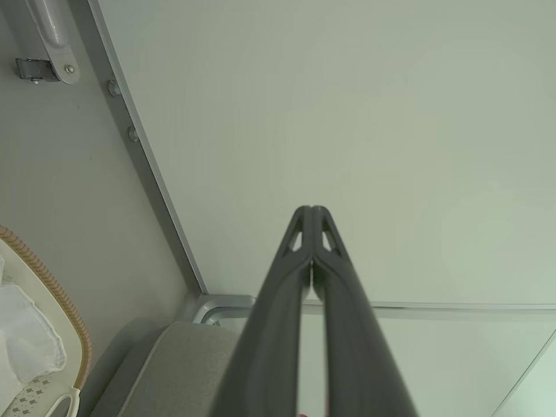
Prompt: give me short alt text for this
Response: Wrist view of a grey gripper in front of a pale, metal-edged panel.

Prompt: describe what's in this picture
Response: A grey two-fingered gripper points at a large pale greenish panel with metal edging, with a grey surface and part of a basket holding white material on the left.

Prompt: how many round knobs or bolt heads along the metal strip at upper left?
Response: Two

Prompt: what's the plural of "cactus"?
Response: Cacti or cactuses

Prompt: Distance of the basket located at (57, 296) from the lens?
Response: From the viewpoint of this photo, the basket located at (57, 296) is 382 mm away.

